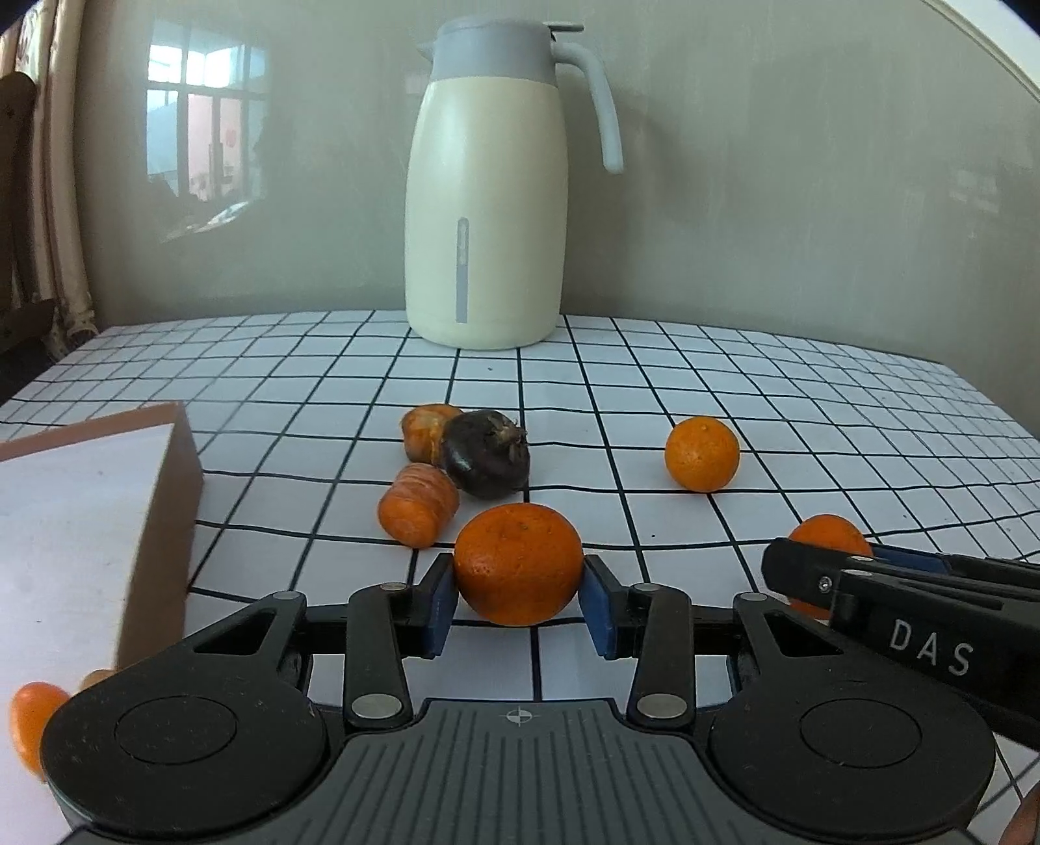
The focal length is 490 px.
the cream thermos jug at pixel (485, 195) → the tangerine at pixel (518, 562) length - 28 centimetres
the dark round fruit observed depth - 21 centimetres
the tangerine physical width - 4 centimetres
